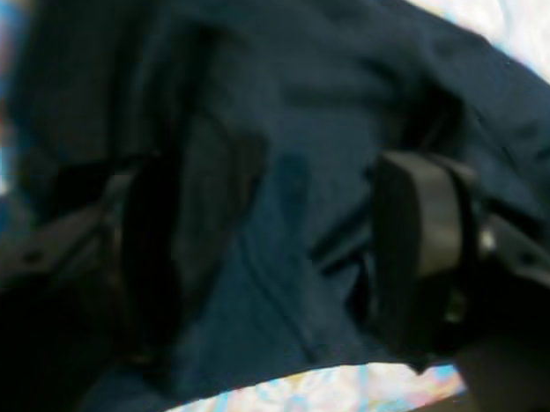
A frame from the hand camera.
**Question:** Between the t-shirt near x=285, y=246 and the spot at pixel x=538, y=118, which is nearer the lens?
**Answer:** the t-shirt near x=285, y=246

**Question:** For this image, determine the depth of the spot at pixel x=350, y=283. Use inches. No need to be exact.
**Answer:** 7 inches

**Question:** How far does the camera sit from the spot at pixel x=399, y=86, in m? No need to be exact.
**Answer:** 0.19 metres

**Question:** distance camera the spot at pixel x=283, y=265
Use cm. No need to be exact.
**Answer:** 17 centimetres

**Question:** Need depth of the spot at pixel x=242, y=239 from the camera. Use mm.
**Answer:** 167 millimetres

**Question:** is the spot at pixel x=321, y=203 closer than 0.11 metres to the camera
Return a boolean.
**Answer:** false

